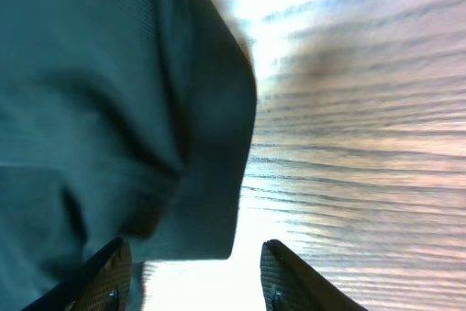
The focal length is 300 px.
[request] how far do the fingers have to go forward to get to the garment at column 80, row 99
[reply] 8.2 centimetres
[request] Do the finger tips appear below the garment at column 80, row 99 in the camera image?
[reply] yes
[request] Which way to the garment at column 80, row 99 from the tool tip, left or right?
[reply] left
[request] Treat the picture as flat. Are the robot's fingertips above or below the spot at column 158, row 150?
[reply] below
